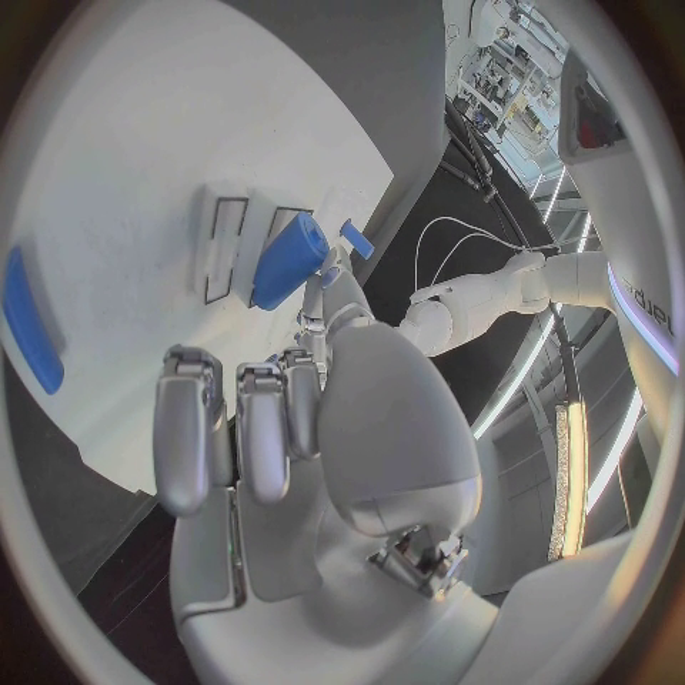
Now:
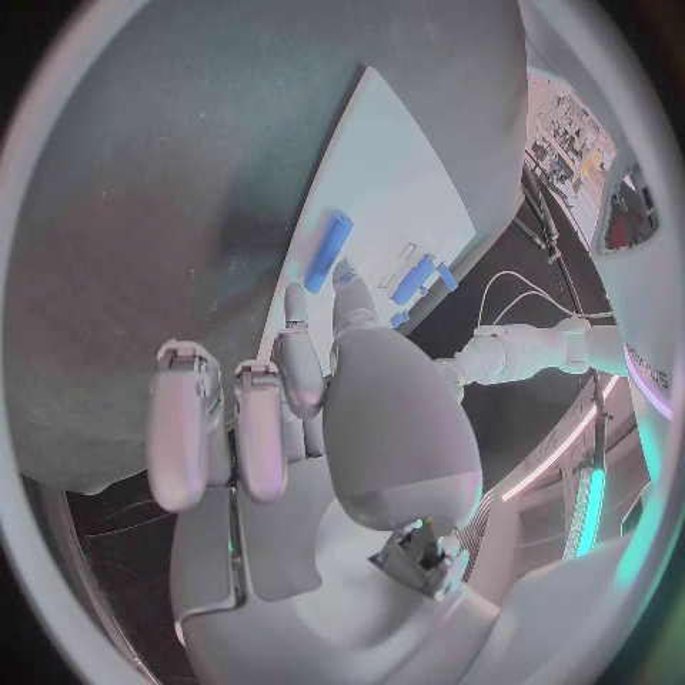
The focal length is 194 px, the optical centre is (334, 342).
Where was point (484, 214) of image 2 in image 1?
[400, 146]
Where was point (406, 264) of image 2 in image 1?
[251, 242]
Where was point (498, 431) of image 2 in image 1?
[457, 383]
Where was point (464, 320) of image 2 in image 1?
[400, 282]
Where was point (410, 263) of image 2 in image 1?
[259, 236]
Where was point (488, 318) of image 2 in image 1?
[425, 277]
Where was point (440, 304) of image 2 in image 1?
[371, 272]
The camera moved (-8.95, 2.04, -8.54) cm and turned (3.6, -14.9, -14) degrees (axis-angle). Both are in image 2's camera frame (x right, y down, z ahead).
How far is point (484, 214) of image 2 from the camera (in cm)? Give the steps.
Match in image 1: (400, 146)
Lens distortion: too large to triangulate
Depth ≈ 27.1 cm
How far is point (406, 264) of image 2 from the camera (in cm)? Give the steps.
Match in image 1: (251, 242)
Lens distortion: too large to triangulate
Depth ≈ 20.4 cm
